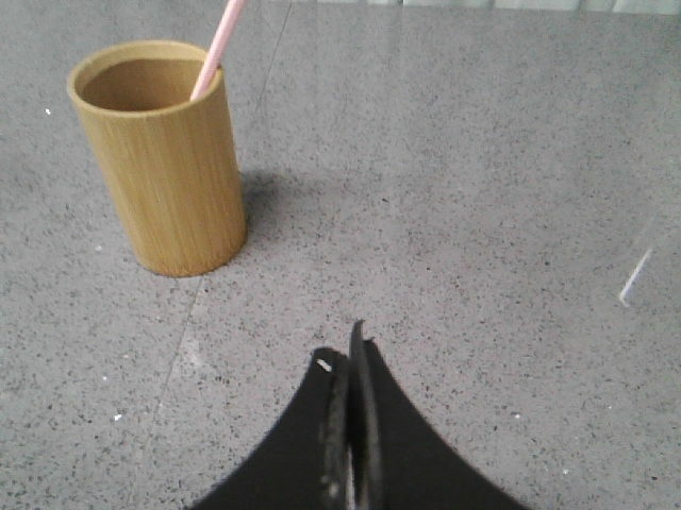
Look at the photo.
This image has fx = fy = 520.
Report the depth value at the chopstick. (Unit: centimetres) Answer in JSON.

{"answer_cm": 29.0}

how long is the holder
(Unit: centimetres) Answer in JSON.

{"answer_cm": 15.0}

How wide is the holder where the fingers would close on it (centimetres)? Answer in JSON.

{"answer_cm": 7.9}

